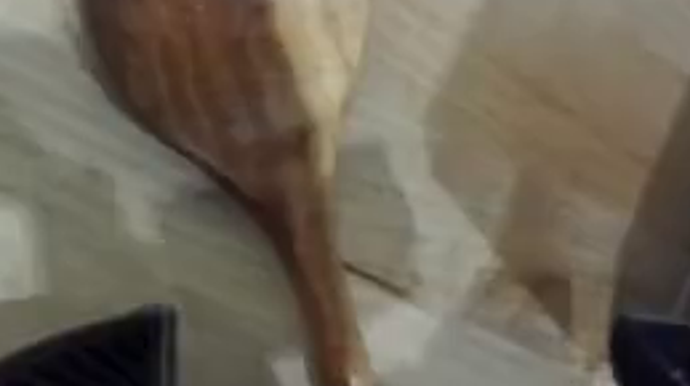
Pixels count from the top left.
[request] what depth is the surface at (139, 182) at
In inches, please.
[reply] roughly 8.9 inches
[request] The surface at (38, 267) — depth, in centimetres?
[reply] roughly 21.3 centimetres
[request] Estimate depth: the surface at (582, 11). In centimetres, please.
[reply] roughly 29.0 centimetres
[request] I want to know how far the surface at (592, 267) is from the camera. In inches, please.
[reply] roughly 11.5 inches
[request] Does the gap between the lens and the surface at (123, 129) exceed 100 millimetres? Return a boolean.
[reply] true
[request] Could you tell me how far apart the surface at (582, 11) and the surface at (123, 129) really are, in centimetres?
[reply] roughly 13.7 centimetres
